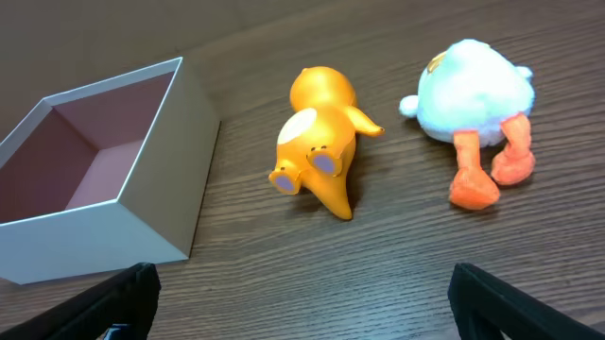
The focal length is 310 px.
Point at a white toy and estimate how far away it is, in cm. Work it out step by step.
Location: (469, 107)
Edge pixels: (443, 52), (517, 183)
Span in pixels = √((517 − 443)² + (183 − 52)²) = 150 px
Actual span ≈ 11.2 cm
Depth = focal length × actual span ÷ span in pixels = 310 × 11.2 ÷ 150 = 23.1 cm
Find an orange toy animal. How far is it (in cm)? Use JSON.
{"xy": [316, 140], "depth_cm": 21.9}
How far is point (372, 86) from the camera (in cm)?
35.0
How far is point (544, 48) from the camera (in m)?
0.32
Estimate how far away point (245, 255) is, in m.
0.25
